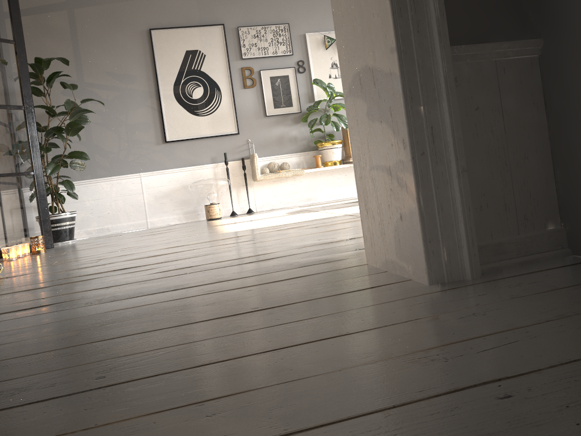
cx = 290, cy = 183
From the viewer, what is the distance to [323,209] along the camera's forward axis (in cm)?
446

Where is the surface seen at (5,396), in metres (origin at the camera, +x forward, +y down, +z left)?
(0.89, 0.38, 0.51)

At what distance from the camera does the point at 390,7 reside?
1.25 meters

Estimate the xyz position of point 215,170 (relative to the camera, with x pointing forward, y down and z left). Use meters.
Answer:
(5.55, -0.15, 0.82)

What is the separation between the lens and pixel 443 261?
126 cm

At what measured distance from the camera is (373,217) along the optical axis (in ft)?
5.09

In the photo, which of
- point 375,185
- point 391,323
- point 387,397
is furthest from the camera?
point 375,185

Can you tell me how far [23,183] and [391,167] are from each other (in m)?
3.71

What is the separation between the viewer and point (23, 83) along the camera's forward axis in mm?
4219

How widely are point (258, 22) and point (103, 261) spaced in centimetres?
375

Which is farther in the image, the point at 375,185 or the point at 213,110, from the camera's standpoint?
the point at 213,110

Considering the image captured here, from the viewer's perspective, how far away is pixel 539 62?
4.54 feet

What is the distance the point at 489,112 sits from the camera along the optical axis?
1.35 m

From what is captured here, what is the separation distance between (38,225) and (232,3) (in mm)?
3121

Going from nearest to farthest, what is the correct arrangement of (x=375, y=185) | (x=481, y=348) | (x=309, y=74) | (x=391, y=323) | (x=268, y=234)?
1. (x=481, y=348)
2. (x=391, y=323)
3. (x=375, y=185)
4. (x=268, y=234)
5. (x=309, y=74)

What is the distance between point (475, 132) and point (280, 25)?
15.5 feet

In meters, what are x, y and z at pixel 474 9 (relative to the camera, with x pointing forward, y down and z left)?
(1.35, -0.47, -0.49)

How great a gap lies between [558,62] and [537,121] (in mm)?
162

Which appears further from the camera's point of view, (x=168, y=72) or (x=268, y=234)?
(x=168, y=72)

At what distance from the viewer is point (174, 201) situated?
214 inches

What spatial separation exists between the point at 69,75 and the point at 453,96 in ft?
16.1

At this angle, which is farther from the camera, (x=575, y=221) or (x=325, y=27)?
(x=325, y=27)

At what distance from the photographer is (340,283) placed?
1.42 meters
